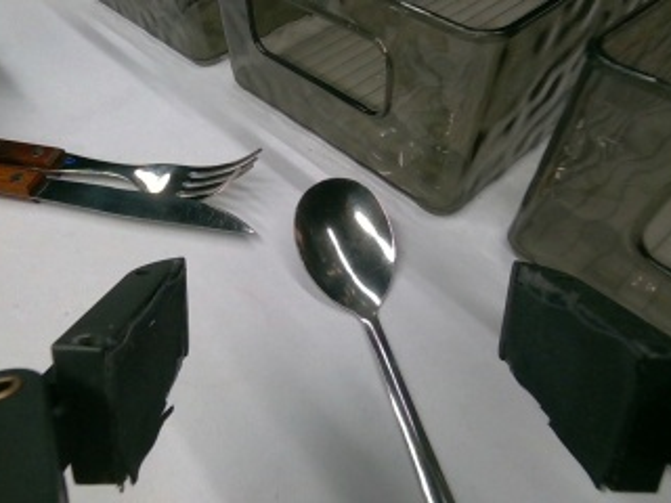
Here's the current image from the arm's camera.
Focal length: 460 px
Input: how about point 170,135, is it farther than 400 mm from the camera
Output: No.
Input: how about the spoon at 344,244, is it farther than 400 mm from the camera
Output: No.
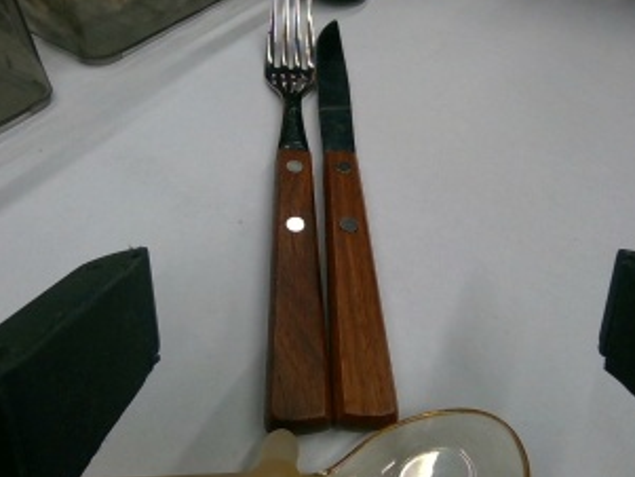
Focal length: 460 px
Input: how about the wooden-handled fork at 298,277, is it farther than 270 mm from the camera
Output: No.
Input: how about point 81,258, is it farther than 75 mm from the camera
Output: Yes.
